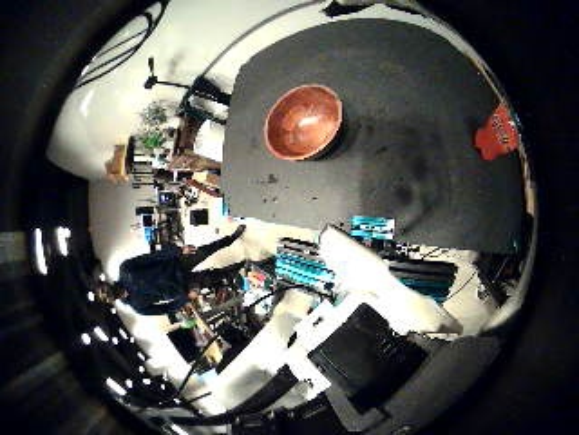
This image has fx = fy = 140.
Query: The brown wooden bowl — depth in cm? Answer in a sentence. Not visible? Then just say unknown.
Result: It's roughly 32.7 centimetres from the lens.
